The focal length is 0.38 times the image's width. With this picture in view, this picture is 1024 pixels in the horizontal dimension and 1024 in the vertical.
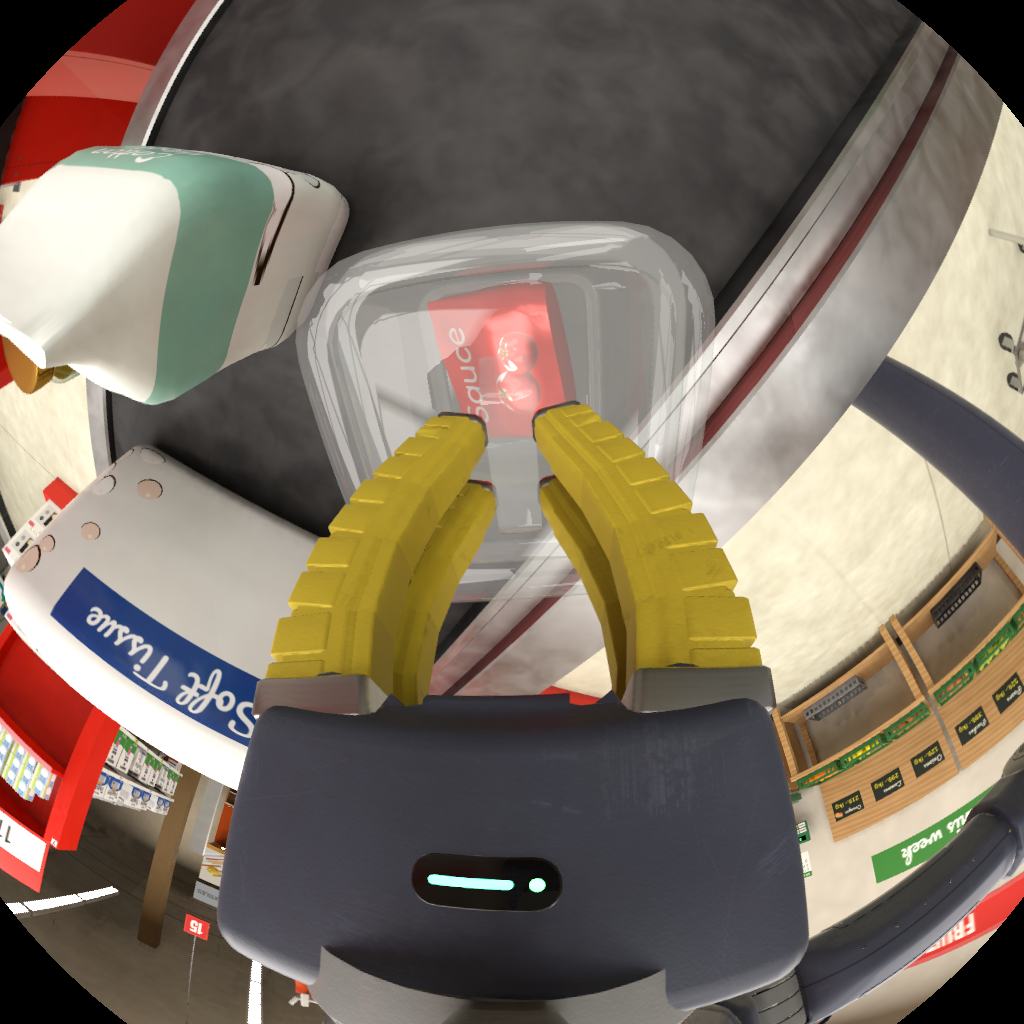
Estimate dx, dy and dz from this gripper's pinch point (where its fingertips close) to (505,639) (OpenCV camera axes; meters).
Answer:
(-0.009, 0.174, 0.308)

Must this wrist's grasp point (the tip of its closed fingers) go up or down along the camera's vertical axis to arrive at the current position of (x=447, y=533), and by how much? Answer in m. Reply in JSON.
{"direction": "down", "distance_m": 0.026}

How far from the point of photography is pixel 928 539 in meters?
1.453

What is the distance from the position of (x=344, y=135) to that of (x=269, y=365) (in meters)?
0.185

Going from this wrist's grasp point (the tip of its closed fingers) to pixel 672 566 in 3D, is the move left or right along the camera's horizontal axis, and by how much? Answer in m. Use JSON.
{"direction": "right", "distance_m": 0.032}

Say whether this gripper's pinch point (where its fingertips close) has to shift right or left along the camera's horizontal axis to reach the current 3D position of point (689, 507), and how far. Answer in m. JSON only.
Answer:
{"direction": "right", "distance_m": 0.042}

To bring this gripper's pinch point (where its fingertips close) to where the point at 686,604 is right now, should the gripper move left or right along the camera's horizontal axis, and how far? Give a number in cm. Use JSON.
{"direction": "right", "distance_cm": 3.2}

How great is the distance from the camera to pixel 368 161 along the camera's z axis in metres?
0.165

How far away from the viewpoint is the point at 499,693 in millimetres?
506

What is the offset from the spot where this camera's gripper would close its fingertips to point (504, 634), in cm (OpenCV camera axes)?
(-1.0, 16.7, 30.7)

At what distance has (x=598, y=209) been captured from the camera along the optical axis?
0.616ft

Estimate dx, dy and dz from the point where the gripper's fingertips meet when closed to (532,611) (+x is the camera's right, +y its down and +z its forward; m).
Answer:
(0.022, 0.130, 0.280)

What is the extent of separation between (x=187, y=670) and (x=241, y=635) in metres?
0.052

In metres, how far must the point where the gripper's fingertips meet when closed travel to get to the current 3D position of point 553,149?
0.209

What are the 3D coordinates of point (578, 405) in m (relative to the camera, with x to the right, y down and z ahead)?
(0.023, -0.037, 0.128)

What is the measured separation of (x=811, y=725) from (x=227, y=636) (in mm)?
4444

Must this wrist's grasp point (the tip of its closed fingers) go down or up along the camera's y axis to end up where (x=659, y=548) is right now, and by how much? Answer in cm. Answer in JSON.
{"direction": "down", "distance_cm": 2.6}

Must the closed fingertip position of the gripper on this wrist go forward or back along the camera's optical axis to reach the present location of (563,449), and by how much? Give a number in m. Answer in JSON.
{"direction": "back", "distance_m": 0.035}

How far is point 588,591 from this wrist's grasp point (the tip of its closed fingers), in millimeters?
56

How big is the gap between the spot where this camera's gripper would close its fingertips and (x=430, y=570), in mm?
52
